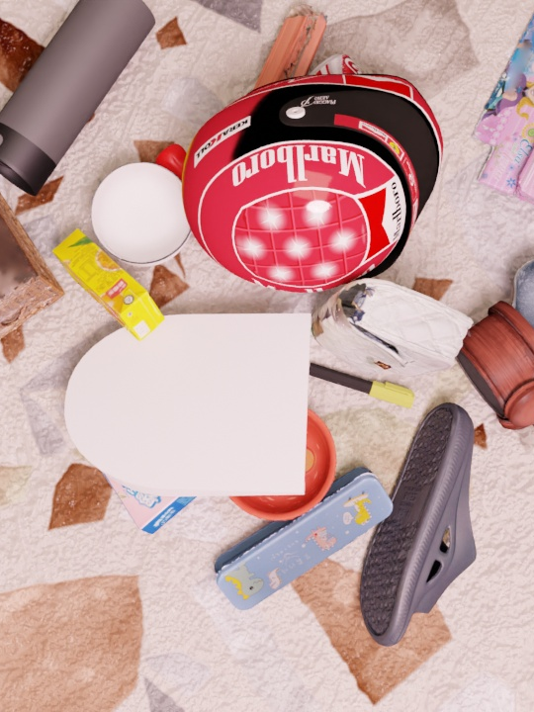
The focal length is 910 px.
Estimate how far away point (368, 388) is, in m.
1.02
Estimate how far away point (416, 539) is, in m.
0.94
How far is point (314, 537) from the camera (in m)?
0.95
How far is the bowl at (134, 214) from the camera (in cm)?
101.3
